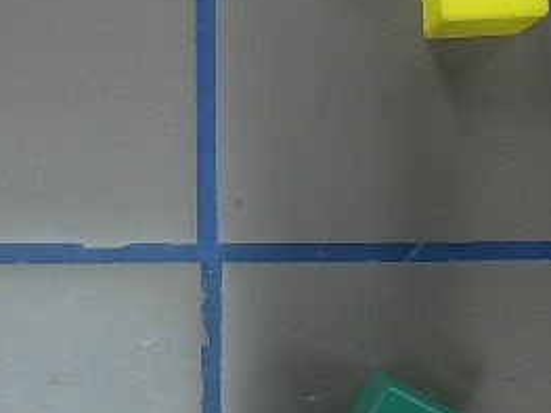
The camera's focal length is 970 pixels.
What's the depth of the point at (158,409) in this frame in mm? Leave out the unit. 488
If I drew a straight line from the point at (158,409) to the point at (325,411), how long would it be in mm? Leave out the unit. 85
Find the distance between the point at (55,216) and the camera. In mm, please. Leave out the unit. 487
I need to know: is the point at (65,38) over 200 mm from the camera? yes
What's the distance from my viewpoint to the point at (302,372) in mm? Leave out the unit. 490
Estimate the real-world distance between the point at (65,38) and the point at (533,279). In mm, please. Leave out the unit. 264
